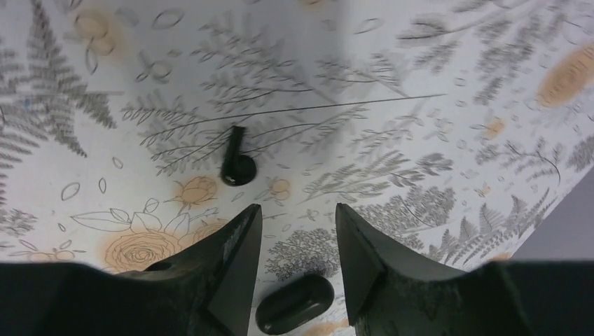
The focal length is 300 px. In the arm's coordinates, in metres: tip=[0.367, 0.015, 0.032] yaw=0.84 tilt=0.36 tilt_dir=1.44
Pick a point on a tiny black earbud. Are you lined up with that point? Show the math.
Tiny black earbud: at (238, 169)
Going straight down, the gripper lands at: (284, 176)
Error right in the picture: about -0.024 m
Error up in the picture: about 0.012 m
Picture right, in the arm's axes = (cos(yaw), sin(yaw)) = (cos(0.84), sin(0.84)) = (0.667, 0.745)
Picture up, in the arm's axes = (-sin(yaw), cos(yaw)) = (-0.745, 0.667)
Move = error right * picture right + error up * picture up = -0.024 * (0.667, 0.745) + 0.012 * (-0.745, 0.667) = (-0.025, -0.010) m
New position = tip + move = (0.367, 0.015) + (-0.025, -0.010) = (0.342, 0.005) m
Length of the move = sqrt((-0.025)^2 + (-0.010)^2) = 0.027 m
Lined up (within 0.02 m)? 0.027 >= 0.02, so no
